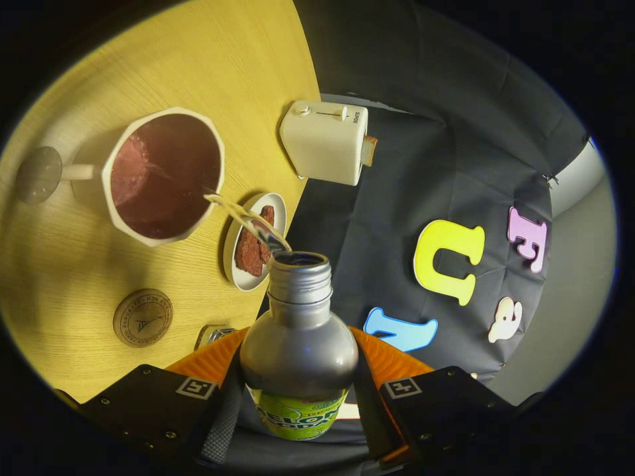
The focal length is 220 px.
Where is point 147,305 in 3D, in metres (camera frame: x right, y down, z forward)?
(-0.187, 0.083, 0.173)

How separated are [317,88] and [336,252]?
1.930ft

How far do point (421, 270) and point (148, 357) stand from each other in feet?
2.44

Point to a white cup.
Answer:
[163,176]

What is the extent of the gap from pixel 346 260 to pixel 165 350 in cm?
56.0

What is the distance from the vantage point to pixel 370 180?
718 mm

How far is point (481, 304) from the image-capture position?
63.0 centimetres

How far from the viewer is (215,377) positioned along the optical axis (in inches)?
2.81

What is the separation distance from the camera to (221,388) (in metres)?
0.06

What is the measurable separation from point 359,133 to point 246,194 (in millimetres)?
230

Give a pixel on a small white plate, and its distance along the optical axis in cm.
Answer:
(231,270), 31.1 cm

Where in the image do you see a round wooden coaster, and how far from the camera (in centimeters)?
(142,317), 16.6 centimeters

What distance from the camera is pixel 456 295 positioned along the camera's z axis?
0.64 meters

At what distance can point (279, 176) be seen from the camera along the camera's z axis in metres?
0.46

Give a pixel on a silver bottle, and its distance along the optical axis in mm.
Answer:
[298, 344], 87 mm

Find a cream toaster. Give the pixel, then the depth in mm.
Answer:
(326, 140), 350 mm

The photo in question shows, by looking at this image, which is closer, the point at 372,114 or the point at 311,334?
the point at 311,334

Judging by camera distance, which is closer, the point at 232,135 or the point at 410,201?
the point at 232,135

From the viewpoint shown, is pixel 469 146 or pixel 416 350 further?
pixel 469 146

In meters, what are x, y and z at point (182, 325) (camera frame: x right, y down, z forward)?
(-0.191, 0.142, 0.241)

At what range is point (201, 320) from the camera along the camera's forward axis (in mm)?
290

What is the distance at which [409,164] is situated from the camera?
0.73 meters
